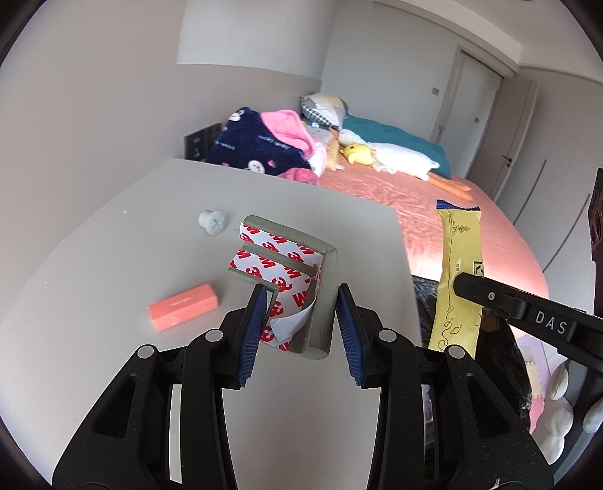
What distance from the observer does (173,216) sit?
0.297 meters

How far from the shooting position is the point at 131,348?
149 millimetres

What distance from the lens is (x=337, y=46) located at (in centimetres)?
200.2

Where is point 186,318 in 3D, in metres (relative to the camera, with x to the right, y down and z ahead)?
(-0.106, 0.071, 0.184)

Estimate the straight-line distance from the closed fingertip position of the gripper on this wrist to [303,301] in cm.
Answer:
2.3

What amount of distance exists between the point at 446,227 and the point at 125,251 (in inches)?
13.68

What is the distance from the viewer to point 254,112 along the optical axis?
533mm

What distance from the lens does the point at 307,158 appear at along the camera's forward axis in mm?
613

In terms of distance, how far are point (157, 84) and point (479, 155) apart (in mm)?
3612

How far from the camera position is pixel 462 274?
144 millimetres

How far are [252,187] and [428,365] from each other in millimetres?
379

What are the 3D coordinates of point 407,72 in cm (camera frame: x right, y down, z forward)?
(127.5, -203.4, 207.1)

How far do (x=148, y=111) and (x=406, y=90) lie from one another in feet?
9.656

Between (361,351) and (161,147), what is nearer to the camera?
(361,351)

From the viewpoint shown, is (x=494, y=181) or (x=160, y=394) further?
(x=494, y=181)

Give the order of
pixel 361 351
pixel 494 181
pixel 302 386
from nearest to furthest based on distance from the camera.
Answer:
pixel 361 351
pixel 302 386
pixel 494 181

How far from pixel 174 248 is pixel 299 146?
0.433 meters

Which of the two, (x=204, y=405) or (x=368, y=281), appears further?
(x=368, y=281)

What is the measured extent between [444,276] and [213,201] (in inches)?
12.68

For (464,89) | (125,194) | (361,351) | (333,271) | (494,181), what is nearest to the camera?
(361,351)

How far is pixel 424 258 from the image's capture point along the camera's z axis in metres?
0.842

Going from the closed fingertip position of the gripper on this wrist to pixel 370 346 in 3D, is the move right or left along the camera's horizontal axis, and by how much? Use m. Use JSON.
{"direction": "right", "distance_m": 0.024}

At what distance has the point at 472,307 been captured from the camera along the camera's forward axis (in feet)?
0.448

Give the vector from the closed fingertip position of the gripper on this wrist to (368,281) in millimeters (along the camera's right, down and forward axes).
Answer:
(79, 15, 140)

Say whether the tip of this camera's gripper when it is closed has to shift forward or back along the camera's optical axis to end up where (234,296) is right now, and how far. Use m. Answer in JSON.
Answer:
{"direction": "forward", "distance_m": 0.090}

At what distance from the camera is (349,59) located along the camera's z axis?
82.54 inches

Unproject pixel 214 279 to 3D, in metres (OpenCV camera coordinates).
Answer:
(-0.094, 0.041, 0.232)
